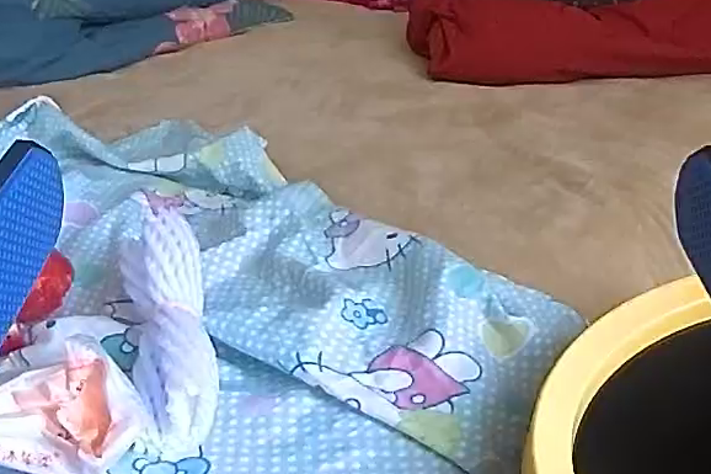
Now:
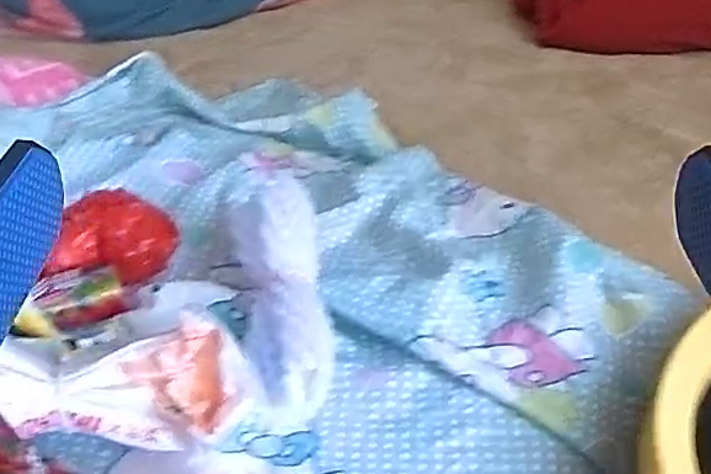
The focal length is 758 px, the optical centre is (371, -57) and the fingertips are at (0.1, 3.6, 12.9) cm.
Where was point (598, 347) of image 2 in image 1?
[481, 370]
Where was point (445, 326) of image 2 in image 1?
[328, 353]
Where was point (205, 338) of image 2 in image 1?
[90, 367]
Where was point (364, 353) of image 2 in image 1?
[251, 382]
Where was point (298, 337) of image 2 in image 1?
[180, 366]
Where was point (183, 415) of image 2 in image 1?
[73, 441]
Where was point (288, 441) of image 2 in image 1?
[179, 467]
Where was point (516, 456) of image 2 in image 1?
out of view
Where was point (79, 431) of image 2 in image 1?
out of view
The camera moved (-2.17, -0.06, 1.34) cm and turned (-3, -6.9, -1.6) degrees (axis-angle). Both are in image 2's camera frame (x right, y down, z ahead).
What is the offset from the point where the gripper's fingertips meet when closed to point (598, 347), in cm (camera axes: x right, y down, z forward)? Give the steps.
Match in image 1: (481, 370)
Lens distortion: too large to triangulate
Estimated depth ~ 31.7 cm
Right of the camera ~ 11.0 cm
Down from the camera ~ 19.6 cm
Offset = (right, down, depth) - fingertips = (11.0, 19.6, 31.7) - (0.1, 3.6, 12.9) = (10.9, 16.0, 18.8) cm
Between the fingers? no
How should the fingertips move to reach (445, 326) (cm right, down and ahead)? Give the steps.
Match in image 1: (328, 353)
Lens distortion: too large to triangulate
Estimated depth ~ 33.2 cm
Right of the camera ~ 3.6 cm
Down from the camera ~ 18.6 cm
Offset = (right, down, depth) - fingertips = (3.6, 18.6, 33.2) - (0.1, 3.6, 12.9) = (3.5, 15.0, 20.3) cm
Between the fingers? no
